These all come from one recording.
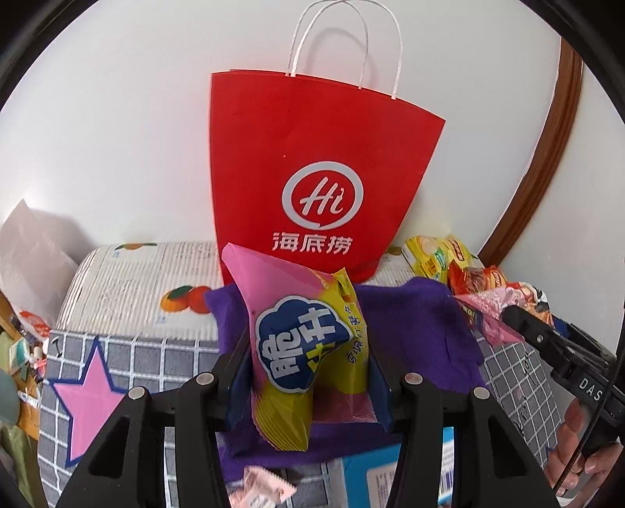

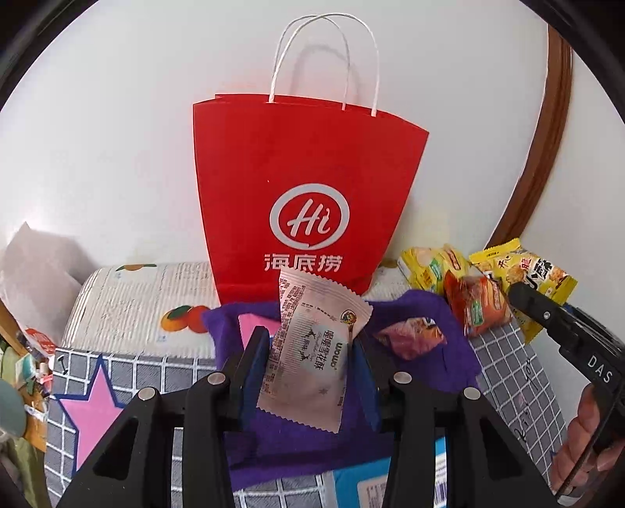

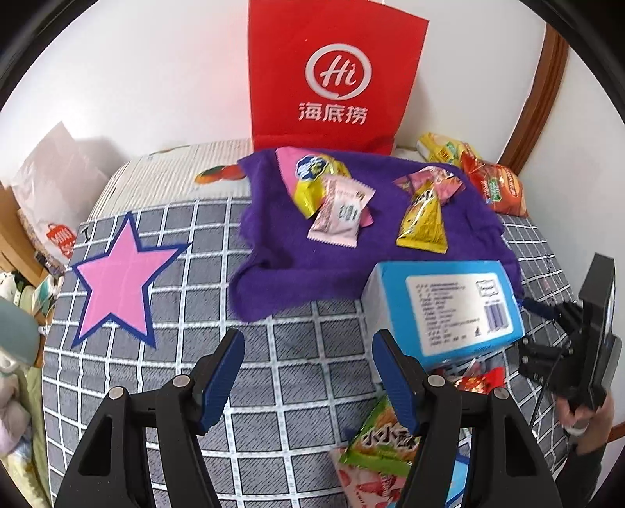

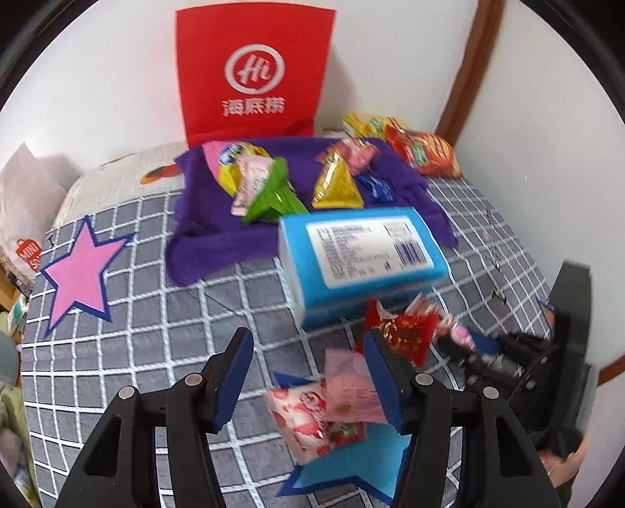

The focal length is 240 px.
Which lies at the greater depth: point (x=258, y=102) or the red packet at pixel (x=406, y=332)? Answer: Point (x=258, y=102).
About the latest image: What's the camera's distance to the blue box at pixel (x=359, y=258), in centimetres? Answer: Roughly 19.9 cm.
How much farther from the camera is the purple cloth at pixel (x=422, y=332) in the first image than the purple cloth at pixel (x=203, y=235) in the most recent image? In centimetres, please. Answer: 10.1 cm.
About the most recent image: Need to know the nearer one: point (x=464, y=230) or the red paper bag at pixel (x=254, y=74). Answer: The red paper bag at pixel (x=254, y=74).
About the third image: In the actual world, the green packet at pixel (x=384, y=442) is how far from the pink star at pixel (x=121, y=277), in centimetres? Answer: Roughly 29.8 cm.
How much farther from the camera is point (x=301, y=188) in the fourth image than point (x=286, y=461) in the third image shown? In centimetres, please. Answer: 18.1 cm.
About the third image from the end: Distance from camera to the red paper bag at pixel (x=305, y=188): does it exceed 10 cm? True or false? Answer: True.
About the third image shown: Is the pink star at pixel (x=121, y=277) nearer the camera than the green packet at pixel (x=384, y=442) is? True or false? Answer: False.
